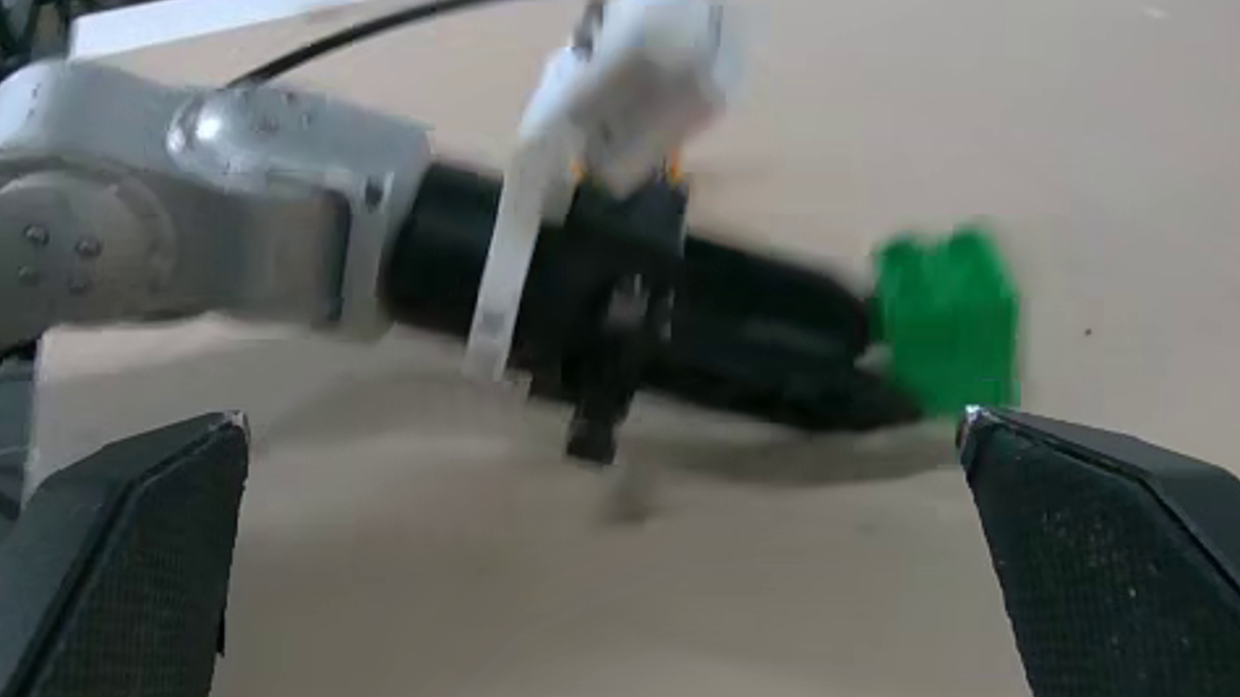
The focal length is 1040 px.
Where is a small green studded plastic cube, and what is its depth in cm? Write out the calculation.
Location: (946, 301)
Endpoints: (882, 333), (1019, 312)
Size in pixels = √((1019 − 882)² + (333 − 312)²) = 139 px
Real size ≈ 3.3 cm
Depth = focal length × real size / size in pixels = 1040 × 3.3 / 139 = 24.7 cm
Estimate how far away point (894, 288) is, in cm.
26.6
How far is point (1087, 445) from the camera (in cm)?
8.4
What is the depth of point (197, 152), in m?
0.249
